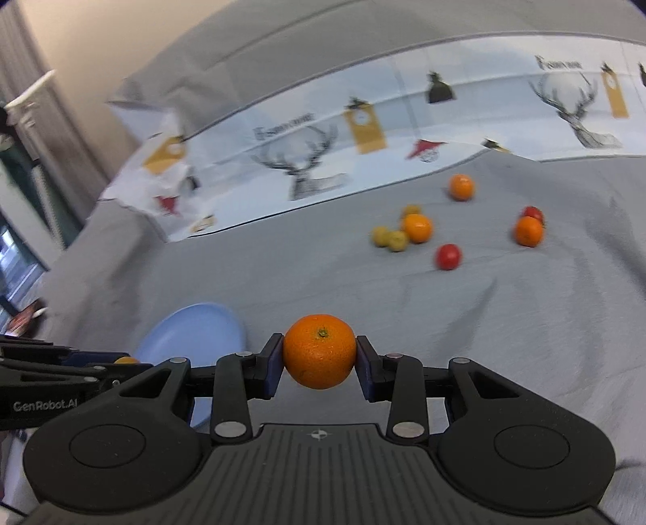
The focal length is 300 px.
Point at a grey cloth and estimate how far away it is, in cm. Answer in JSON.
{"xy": [252, 50], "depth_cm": 47.2}
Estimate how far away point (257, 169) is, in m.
0.631
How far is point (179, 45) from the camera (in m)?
0.478
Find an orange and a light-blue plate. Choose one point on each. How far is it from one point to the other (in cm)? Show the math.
Orange: at (319, 345), depth ≈ 12.2 cm
Light-blue plate: at (202, 332), depth ≈ 38.8 cm
Gap in the image plane ≈ 17.0 cm
Depth gap = 38.8 - 12.2 = 26.6 cm
Total distance = √(gap in the image plane² + depth gap²) = √(17.0² + 26.6²) = 31.6 cm
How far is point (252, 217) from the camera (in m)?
0.564
